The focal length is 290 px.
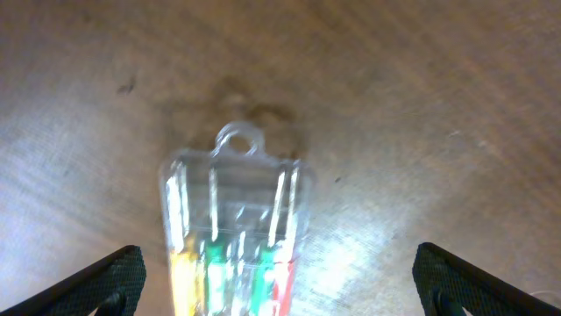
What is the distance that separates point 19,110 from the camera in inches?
5.36

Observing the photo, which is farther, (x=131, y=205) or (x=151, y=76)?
(x=131, y=205)

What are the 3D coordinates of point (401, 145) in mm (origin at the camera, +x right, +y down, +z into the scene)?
(61, -7, 143)

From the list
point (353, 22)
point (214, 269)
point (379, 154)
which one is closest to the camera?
point (353, 22)

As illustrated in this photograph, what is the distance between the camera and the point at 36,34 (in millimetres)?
122

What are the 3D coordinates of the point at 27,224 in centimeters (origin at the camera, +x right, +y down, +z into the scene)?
(-14.9, 3.8, 16.6)

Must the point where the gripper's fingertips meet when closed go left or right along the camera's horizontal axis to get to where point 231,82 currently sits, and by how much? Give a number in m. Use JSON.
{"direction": "left", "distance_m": 0.022}

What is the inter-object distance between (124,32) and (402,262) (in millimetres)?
194

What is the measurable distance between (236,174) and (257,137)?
0.078ft

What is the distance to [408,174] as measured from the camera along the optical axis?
15.0cm

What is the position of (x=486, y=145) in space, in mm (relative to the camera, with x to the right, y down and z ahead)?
(103, -7, 142)

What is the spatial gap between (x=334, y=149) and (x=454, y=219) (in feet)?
0.28

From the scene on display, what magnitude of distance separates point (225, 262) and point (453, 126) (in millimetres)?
143

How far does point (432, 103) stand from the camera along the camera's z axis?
0.13 meters

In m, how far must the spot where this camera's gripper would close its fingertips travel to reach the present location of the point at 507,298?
0.06

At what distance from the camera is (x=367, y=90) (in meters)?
0.13

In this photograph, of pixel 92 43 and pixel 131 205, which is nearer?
pixel 92 43

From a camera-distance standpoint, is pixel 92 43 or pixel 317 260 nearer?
pixel 92 43

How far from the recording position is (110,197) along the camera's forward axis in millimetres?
157

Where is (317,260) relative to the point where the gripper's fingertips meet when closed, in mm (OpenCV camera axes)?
(24, 29, 81)

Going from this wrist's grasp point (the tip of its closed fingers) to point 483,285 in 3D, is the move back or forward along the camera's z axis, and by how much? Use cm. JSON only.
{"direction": "back", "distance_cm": 3.0}

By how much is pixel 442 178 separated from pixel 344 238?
63 mm

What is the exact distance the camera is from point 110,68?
128 mm

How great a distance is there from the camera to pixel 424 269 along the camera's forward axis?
0.293ft

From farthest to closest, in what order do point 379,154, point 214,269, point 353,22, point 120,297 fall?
point 214,269
point 379,154
point 353,22
point 120,297

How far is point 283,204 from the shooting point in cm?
15.7

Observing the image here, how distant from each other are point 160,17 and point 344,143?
10.0cm
